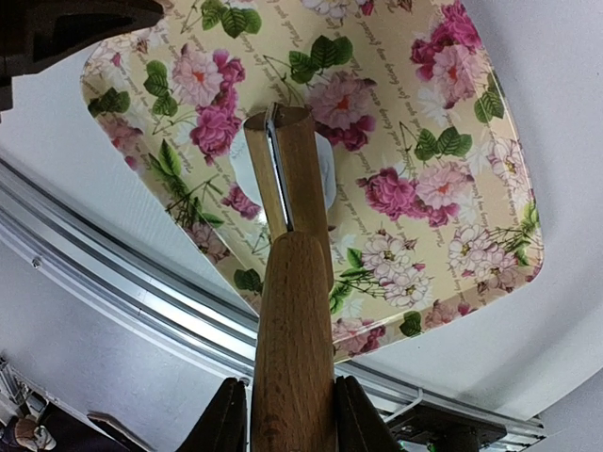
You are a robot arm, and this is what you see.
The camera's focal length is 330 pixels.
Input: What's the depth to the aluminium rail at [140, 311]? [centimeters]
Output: 26.8 cm
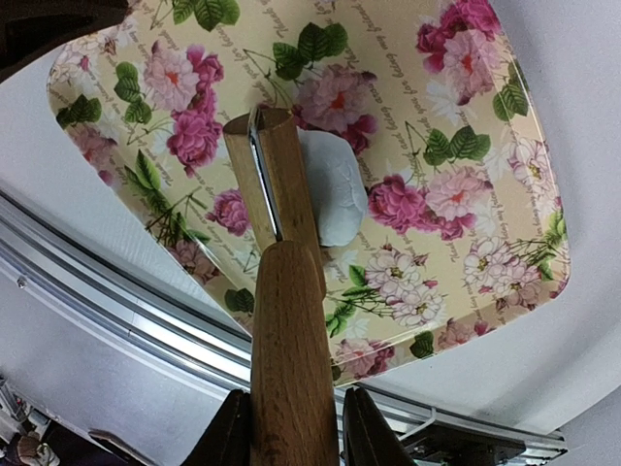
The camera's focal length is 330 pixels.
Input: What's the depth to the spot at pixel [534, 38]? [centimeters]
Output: 11.9 cm
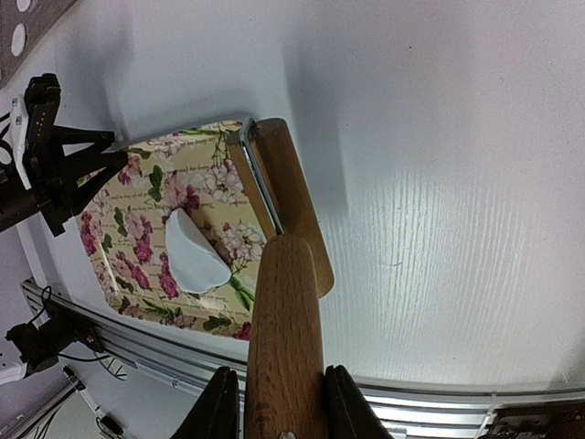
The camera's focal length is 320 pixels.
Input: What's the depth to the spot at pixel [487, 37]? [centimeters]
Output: 15.8 cm
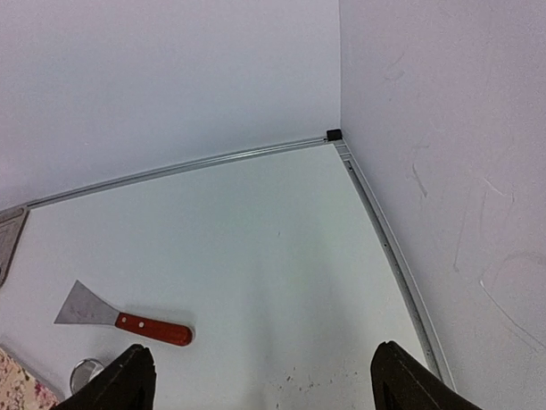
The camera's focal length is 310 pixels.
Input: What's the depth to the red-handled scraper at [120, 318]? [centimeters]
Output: 35.6 cm
